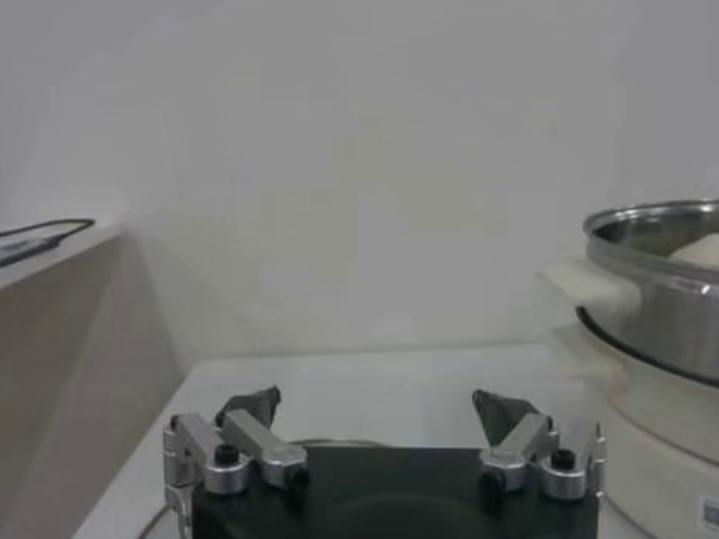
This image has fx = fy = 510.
Query: Determine whether point 322,353 is positioned farther from the camera than point 420,390. Return a boolean.
Result: True
Query: In three-dimensional space, how far apart are point 322,353 and point 486,148 (cm)? Tell me briefly.
Result: About 35.4 cm apart.
Query: Which is at less depth: point 486,148 or point 5,253? Tell me briefly.
Result: Point 5,253 is nearer the lens.
Query: Depth estimate for point 357,275, please. (in cm) Tell me briefly.
Result: Estimated at 69.7 cm.
